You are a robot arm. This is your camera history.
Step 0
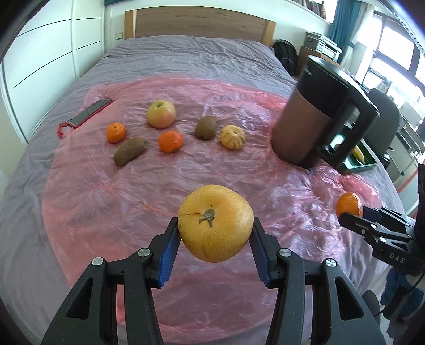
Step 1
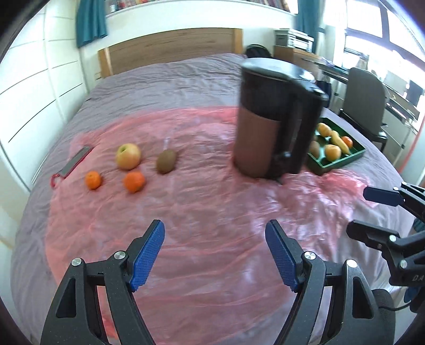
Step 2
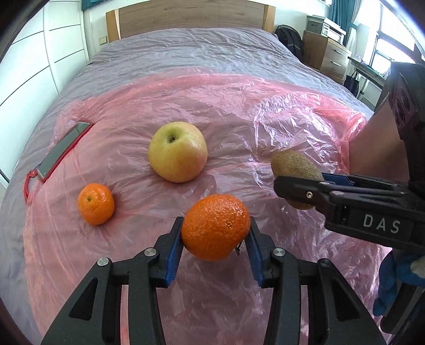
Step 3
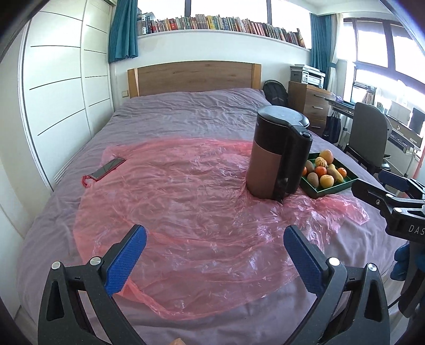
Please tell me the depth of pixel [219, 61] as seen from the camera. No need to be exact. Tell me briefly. Roughly 1493mm.
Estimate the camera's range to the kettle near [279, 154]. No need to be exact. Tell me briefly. Somewhere near 345mm.
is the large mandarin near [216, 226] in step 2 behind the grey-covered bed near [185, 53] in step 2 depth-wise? no
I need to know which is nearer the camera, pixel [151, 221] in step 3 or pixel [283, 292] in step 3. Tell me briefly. Closer: pixel [283, 292] in step 3
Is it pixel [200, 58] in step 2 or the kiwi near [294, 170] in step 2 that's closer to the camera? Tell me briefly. Looks like the kiwi near [294, 170] in step 2.
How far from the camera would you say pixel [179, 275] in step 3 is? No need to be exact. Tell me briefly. 248mm or so.
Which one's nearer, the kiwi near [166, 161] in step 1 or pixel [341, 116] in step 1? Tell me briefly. The kiwi near [166, 161] in step 1.
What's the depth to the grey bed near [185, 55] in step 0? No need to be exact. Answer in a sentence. The depth is 790mm.
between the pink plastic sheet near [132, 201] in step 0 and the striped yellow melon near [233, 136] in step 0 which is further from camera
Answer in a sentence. The striped yellow melon is further.
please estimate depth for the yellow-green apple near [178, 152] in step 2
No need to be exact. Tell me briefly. 156mm or so.
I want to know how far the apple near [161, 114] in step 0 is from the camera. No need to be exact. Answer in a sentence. I'd say 320mm.
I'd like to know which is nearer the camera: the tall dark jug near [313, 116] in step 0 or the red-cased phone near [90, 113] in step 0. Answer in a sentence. The tall dark jug is closest.
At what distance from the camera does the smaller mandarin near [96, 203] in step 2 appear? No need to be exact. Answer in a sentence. The camera is 133mm from the smaller mandarin near [96, 203] in step 2.
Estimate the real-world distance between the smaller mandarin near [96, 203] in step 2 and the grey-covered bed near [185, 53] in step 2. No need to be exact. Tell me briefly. roughly 703mm
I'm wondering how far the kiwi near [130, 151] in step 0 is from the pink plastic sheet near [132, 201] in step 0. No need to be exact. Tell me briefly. About 107mm, straight-line.
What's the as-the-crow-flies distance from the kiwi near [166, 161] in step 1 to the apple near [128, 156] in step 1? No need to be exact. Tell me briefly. Best guess: 101mm.
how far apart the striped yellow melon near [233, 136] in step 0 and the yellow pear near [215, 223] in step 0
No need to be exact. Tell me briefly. Approximately 249mm.
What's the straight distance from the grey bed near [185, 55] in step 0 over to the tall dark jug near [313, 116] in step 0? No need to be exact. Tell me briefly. Estimated: 925mm.
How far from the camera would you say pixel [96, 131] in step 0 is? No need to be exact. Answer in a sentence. It's roughly 303mm from the lens.
